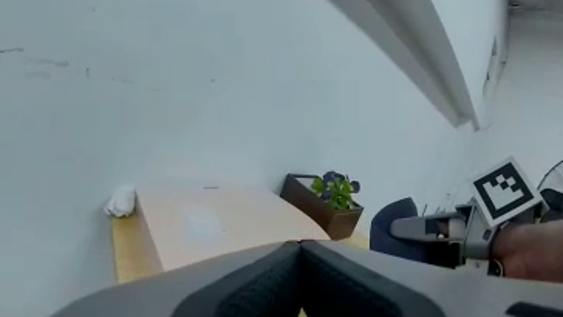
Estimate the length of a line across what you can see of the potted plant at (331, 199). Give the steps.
Physical size ~ 19.6 cm
Edges: (301, 175), (357, 220)
Size in the image = sqrt((357 - 301)**2 + (220 - 175)**2) = 72 px
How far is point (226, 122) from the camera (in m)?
0.492
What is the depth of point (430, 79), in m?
1.155
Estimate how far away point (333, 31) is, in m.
0.604
